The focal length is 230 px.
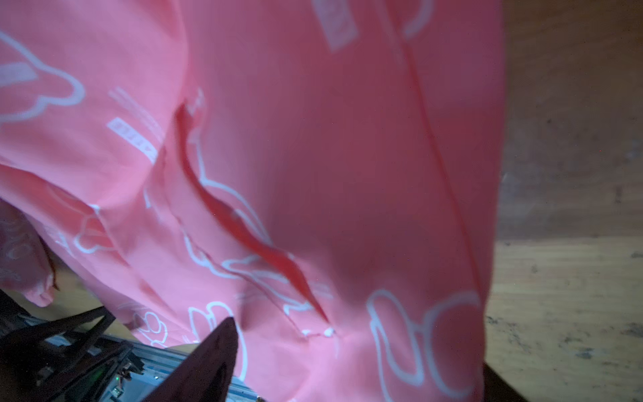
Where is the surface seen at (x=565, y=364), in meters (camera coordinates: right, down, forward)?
(0.133, 0.084, 0.123)

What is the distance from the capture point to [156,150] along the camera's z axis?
0.097 meters

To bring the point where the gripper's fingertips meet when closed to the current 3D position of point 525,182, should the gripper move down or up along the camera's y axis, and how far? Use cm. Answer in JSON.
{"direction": "up", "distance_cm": 5.7}

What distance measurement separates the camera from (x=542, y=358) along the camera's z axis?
125 millimetres

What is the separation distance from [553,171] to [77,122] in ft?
0.639

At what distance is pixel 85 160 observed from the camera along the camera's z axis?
108mm

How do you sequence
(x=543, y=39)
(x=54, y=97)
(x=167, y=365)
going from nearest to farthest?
(x=543, y=39)
(x=54, y=97)
(x=167, y=365)

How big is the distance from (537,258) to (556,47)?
0.079 m

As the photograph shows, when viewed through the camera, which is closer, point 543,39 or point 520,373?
point 543,39

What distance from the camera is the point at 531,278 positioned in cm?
10.6

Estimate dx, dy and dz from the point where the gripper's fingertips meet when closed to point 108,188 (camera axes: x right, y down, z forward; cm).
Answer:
(-11.0, -5.6, 2.0)

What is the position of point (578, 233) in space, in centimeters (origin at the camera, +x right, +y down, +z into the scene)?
(10.4, 1.2, 9.1)

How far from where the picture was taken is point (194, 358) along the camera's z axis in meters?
0.072

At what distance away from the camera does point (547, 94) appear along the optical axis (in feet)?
0.243

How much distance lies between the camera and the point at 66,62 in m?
0.083

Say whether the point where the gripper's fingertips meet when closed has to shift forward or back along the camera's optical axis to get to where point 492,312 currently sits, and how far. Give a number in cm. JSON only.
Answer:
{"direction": "forward", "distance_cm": 2.6}

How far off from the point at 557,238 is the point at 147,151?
0.586 ft

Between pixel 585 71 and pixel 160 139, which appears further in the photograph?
pixel 160 139

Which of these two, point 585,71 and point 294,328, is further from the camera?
point 294,328

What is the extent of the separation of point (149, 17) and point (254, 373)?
155 millimetres

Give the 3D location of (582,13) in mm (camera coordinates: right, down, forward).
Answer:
(75, -50, 64)

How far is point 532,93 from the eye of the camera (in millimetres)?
75

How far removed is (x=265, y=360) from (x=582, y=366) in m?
0.169

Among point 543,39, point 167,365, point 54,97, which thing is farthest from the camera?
point 167,365

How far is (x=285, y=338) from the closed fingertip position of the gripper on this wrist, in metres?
0.030

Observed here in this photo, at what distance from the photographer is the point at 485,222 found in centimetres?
9.5

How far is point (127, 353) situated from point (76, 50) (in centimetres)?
46.6
